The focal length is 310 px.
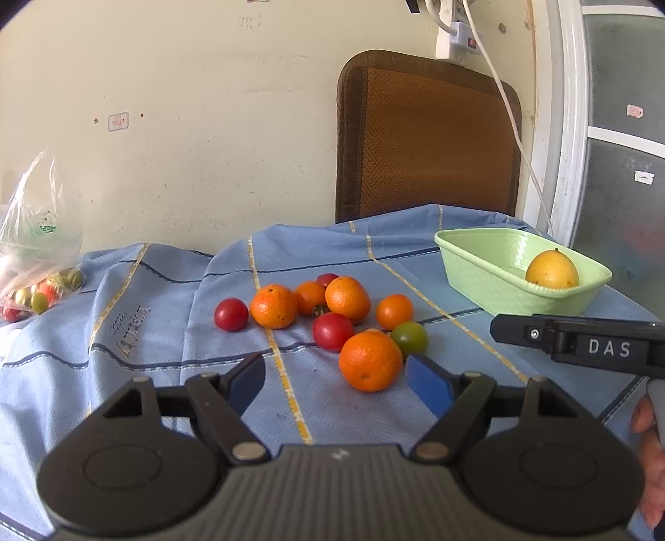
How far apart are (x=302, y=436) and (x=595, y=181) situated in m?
0.62

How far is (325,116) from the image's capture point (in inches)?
15.30

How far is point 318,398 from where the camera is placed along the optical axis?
0.18 metres

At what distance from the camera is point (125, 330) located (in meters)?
0.22

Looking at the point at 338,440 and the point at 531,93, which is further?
the point at 531,93

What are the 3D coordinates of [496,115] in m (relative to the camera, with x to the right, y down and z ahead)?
(0.275, -0.302, 0.436)

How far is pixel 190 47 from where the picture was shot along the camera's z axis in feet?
0.93

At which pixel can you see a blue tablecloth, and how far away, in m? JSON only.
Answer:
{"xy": [166, 333], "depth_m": 0.229}

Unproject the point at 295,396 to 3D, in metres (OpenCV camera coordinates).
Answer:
(-0.027, 0.067, 0.179)

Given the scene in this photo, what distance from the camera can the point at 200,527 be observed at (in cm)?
3.5

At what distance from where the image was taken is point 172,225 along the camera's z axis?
39.2 centimetres

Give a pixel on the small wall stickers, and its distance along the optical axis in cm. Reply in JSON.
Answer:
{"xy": [117, 122], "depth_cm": 29.7}

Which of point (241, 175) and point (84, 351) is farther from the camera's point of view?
point (241, 175)

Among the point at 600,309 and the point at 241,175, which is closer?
the point at 600,309

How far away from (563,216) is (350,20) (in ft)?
1.69

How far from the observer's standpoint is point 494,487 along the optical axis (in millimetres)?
44

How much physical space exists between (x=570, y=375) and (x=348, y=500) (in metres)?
0.23

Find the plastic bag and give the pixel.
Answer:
[42, 233]

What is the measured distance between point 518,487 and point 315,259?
36.4 cm

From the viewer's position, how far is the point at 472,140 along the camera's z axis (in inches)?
17.61
